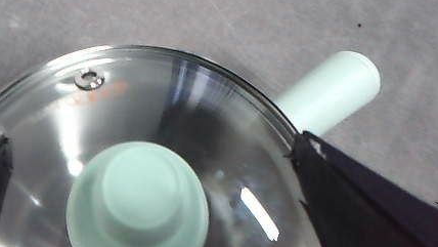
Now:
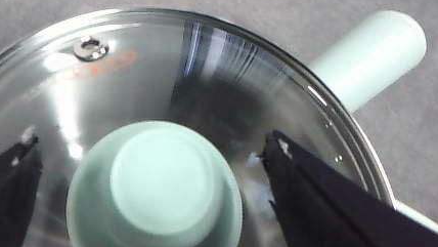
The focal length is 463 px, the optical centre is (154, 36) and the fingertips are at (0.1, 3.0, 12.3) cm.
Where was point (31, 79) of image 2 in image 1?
[37, 104]
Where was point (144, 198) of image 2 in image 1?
[128, 201]
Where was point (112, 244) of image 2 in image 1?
[102, 238]
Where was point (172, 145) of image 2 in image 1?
[151, 161]
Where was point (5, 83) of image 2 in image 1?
[16, 107]
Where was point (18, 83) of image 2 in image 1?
[27, 107]
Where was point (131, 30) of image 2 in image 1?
[125, 64]
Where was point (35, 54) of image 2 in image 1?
[41, 83]
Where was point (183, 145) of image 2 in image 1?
[160, 160]
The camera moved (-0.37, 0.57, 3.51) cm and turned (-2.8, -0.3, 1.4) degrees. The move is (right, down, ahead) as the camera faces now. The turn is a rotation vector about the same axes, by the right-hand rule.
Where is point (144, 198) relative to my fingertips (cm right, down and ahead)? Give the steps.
Same point in image 1: (128, 201)
Lens distortion: small
Without the rotation = (128, 201) rotated by (2.8, 0.3, -1.4) degrees = (135, 176)
Parallax in y = 176 - 198 = -22 px
Pixels from centre = 176 - 36 = 140 px
Depth = (focal length * move down - pixels from centre * move ahead) / parallax = (463 * 0.57 - 140 * 3.51) / (-22) = (263.91 - 491.4) / (-22) = -227.49 / (-22) = 10.3 cm
Right of the camera = (x - centre x) * depth / focal length = (144 - 154) * 10.3 / 463 = -0.2 cm
Down from the camera = (y - centre y) * depth / focal length = (198 - 36) * 10.3 / 463 = 3.6 cm
Offset = (right, down, depth) - fingertips = (-0.2, 3.6, 10.3) - (0.1, 3.0, 12.3) = (-0.3, 0.6, -2.0) cm
Between the fingers? yes
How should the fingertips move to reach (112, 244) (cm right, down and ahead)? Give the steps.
Same point in image 1: (102, 238)
Lens distortion: small
Without the rotation = (102, 238) rotated by (2.8, 0.3, -1.4) degrees = (110, 213)
Parallax in y = 213 - 244 = -31 px
Pixels from centre = 213 - 36 = 177 px
Depth = (focal length * move down - pixels from centre * move ahead) / parallax = (463 * 0.57 - 177 * 3.51) / (-31) = (263.91 - 621.27) / (-31) = -357.36 / (-31) = 11.5 cm
Right of the camera = (x - centre x) * depth / focal length = (112 - 154) * 11.5 / 463 = -1.0 cm
Down from the camera = (y - centre y) * depth / focal length = (244 - 36) * 11.5 / 463 = 5.2 cm
Offset = (right, down, depth) - fingertips = (-1.0, 5.2, 11.5) - (0.1, 3.0, 12.3) = (-1.1, 2.2, -0.8) cm
Between the fingers? maybe
